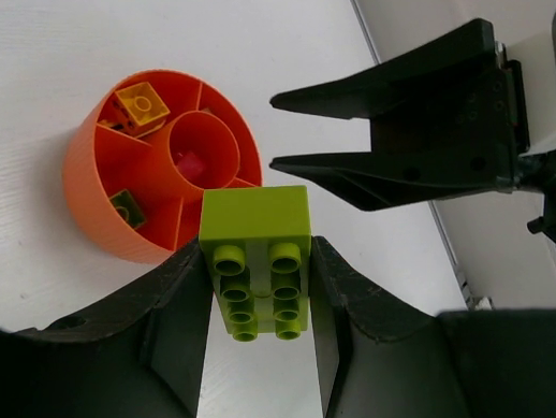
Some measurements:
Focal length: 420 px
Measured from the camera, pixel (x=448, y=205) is thirty-three inches away.
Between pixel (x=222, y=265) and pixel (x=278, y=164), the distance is five inches.
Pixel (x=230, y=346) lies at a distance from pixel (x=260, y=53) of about fourteen inches.
